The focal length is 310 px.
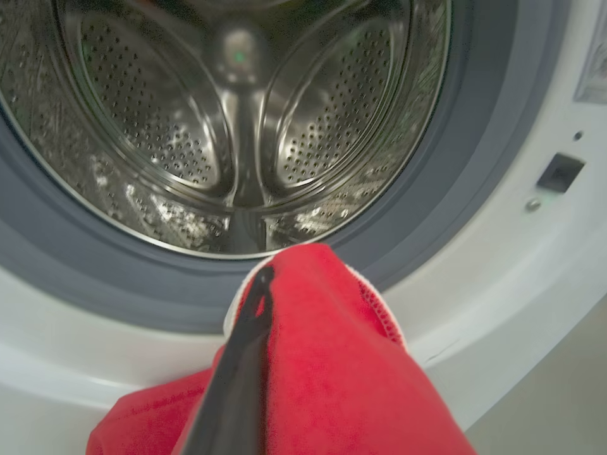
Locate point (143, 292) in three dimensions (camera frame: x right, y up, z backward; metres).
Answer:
(-0.107, -0.044, -0.202)

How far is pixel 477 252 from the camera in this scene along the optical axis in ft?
0.676

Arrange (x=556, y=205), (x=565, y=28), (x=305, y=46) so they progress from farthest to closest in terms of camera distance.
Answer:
1. (x=305, y=46)
2. (x=556, y=205)
3. (x=565, y=28)

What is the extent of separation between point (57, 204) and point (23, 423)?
0.603ft

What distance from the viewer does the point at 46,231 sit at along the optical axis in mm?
177

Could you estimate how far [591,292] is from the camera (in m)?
0.217

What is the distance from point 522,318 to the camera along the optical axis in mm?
223

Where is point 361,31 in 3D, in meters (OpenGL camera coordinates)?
(0.065, 0.221, -0.341)

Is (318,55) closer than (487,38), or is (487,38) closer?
(487,38)

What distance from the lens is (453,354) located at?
0.237m

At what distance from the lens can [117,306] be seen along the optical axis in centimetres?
19.5

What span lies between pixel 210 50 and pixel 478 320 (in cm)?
41.3

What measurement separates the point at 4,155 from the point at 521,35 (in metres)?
0.278

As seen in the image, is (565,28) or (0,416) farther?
(0,416)

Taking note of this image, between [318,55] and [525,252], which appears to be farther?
[318,55]

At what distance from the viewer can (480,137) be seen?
0.536 feet

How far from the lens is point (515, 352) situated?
0.245m

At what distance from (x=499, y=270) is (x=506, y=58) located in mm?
134

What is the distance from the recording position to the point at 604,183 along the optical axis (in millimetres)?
181

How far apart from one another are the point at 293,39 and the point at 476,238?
0.310 metres

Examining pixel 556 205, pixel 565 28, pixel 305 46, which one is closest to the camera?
pixel 565 28

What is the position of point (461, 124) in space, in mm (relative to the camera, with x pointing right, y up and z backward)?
(88, 58, -174)

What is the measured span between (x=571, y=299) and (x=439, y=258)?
0.103 m
